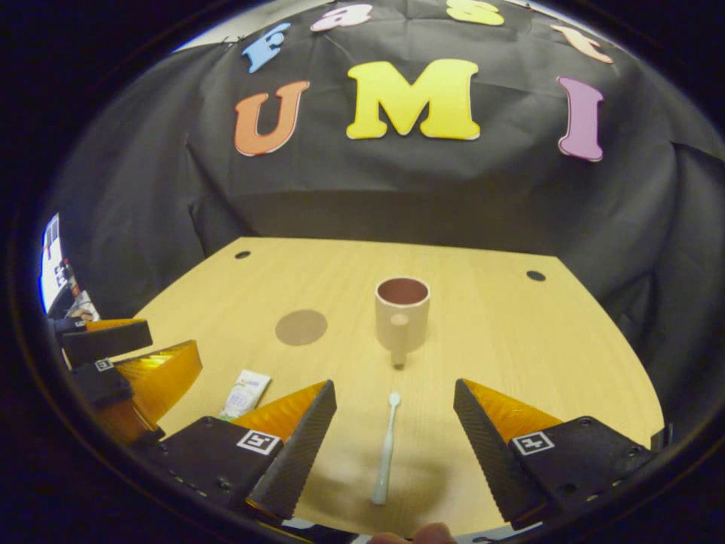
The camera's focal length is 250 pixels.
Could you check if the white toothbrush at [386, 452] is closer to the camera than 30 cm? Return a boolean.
True
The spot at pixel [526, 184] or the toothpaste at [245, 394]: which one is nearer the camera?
The toothpaste at [245, 394]
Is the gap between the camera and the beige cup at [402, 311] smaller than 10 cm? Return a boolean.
False
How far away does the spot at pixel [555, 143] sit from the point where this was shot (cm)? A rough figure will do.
41 cm
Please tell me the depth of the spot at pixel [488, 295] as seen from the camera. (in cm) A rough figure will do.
46 cm
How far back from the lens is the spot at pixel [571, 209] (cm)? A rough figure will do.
49 cm
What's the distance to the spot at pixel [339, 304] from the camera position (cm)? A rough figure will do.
47 cm
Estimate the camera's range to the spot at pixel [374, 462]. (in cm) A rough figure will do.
19 cm
